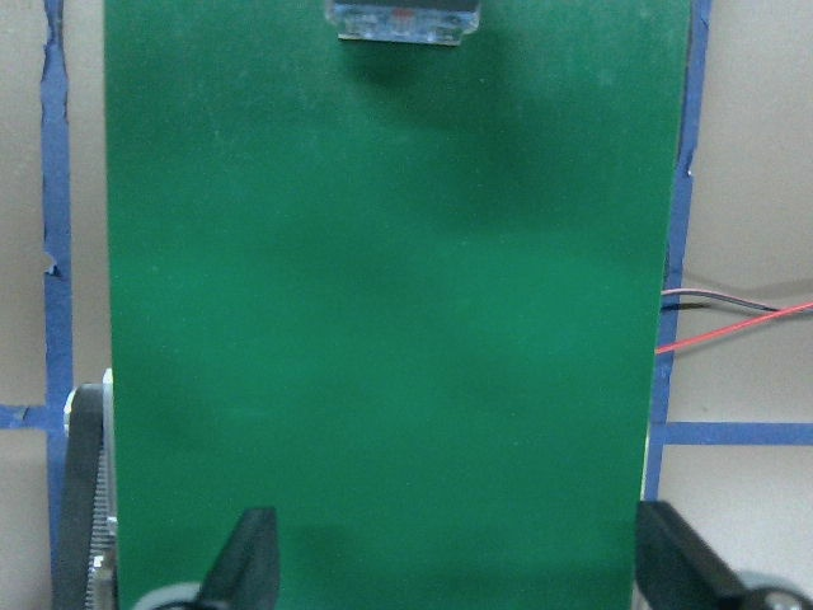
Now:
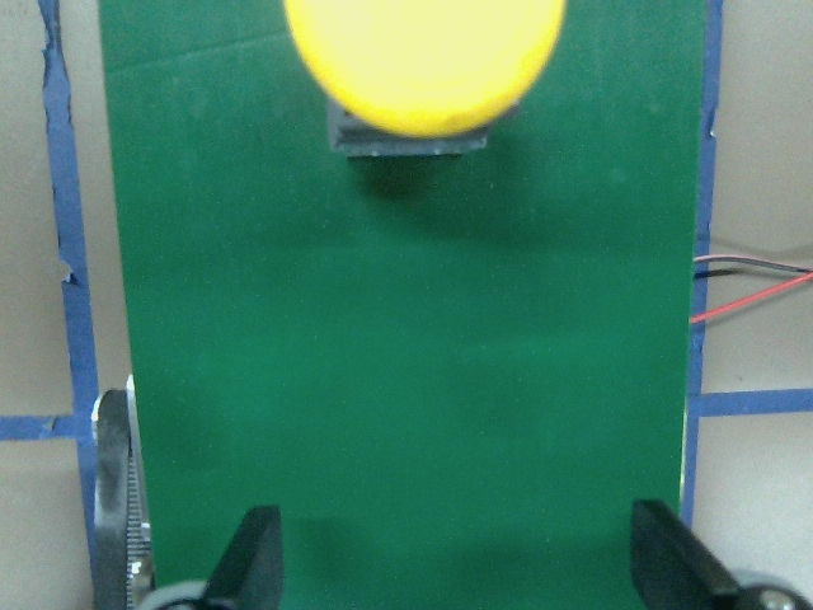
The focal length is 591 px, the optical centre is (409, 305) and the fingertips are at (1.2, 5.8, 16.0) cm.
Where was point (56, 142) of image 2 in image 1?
[50, 136]
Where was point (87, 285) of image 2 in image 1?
[69, 278]
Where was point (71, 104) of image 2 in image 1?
[68, 100]
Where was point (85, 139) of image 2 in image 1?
[79, 135]
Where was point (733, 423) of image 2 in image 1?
[696, 453]
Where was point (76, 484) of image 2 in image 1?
[43, 476]
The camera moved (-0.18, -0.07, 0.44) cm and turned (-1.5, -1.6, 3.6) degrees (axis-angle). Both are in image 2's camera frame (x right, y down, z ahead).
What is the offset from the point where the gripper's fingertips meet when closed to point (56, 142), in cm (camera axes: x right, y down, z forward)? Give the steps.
Match in image 1: (50, 136)
Lens distortion: small
Without the rotation = (50, 136) rotated by (1.5, 1.6, -3.6) degrees = (59, 144)
Disparity in x = 59 - 56 = 3 px, too small to triangulate
Depth ≈ 21.4 cm
Right of the camera = (x - centre x) * depth / focal length = (56 - 409) * 21.4 / 591 = -12.8 cm
Down from the camera = (y - centre y) * depth / focal length = (142 - 305) * 21.4 / 591 = -5.9 cm
Offset = (right, down, depth) - fingertips = (-12.8, -5.9, 21.4) - (1.2, 5.8, 16.0) = (-14.0, -11.7, 5.4) cm
Is that point where the fingertips would close? no
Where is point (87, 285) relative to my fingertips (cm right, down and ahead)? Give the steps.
Match in image 1: (69, 278)
Lens distortion: small
Without the rotation = (69, 278) rotated by (1.5, 1.6, -3.6) degrees = (89, 284)
Disparity in x = 89 - 87 = 2 px, too small to triangulate
Depth ≈ 22.2 cm
Right of the camera = (x - centre x) * depth / focal length = (87 - 409) * 22.2 / 591 = -12.1 cm
Down from the camera = (y - centre y) * depth / focal length = (285 - 305) * 22.2 / 591 = -0.8 cm
Offset = (right, down, depth) - fingertips = (-12.1, -0.8, 22.2) - (1.2, 5.8, 16.0) = (-13.3, -6.6, 6.2) cm
Is that point where the fingertips would close? no
